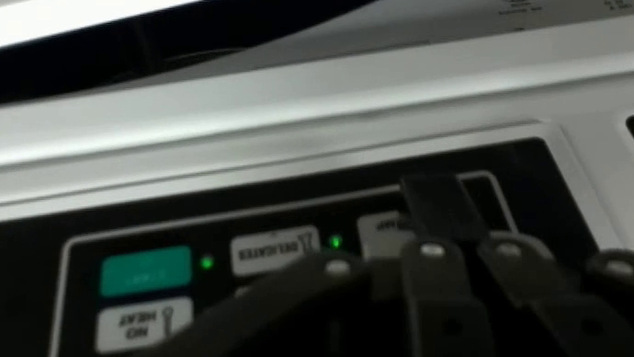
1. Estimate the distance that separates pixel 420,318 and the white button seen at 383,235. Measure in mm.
About 84 mm, straight-line.
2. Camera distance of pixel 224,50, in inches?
That's 10.3 in.
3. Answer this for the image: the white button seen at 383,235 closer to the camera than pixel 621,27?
Yes.
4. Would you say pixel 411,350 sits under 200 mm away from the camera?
Yes.
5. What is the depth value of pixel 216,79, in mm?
Pixel 216,79 sits about 220 mm away.
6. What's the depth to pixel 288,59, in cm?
25.4 cm.
